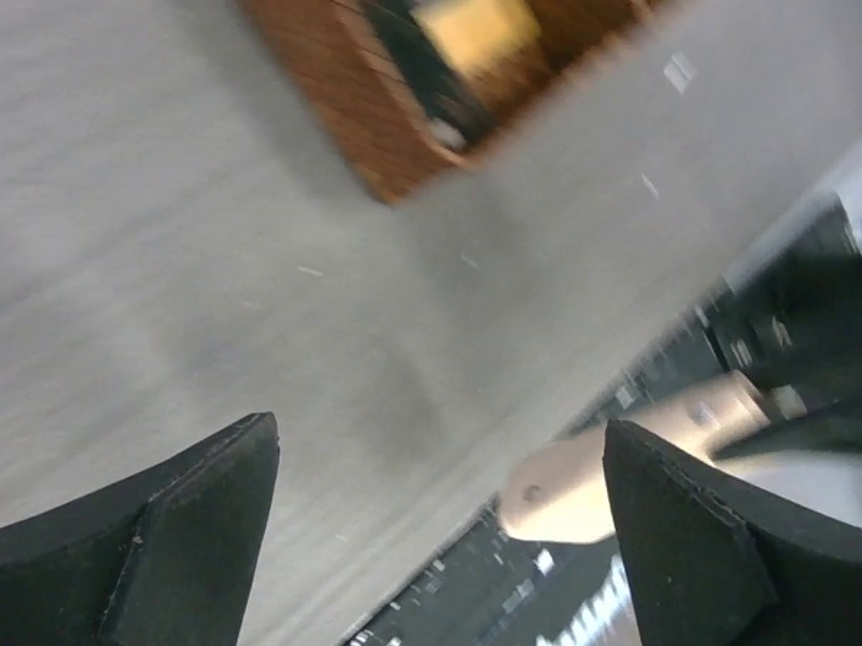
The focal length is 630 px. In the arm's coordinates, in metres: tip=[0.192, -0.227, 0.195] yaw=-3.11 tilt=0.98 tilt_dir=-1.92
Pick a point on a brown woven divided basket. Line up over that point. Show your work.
Brown woven divided basket: pixel (319, 35)
Where the gripper would land: (259, 390)
Error right in the image: about 0.010 m
Error up in the image: about 0.151 m
Image right, in the arm's axes = (cos(yaw), sin(yaw)) = (cos(-3.11), sin(-3.11)) = (-1.000, -0.032)
Image up, in the arm's axes = (-sin(yaw), cos(yaw)) = (0.032, -1.000)
Move = error right * image right + error up * image up = 0.010 * (-1.000, -0.032) + 0.151 * (0.032, -1.000) = (-0.005, -0.151) m
Goal = tip + move = (0.192, -0.227) + (-0.005, -0.151) = (0.187, -0.378) m
Length of the move = sqrt((-0.005)^2 + (-0.151)^2) = 0.151 m
Lined up to begin with (within 0.02 m)? 0.151 >= 0.02, so no
